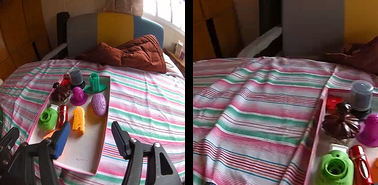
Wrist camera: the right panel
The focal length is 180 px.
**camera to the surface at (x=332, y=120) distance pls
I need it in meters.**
0.276 m

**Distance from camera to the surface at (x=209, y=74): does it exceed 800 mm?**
Nope

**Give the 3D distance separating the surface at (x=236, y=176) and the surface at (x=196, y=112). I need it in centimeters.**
24.5 cm

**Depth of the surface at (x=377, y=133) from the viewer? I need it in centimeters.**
26.0 cm

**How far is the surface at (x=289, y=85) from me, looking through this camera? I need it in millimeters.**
456 mm

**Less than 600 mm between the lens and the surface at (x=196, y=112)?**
Yep

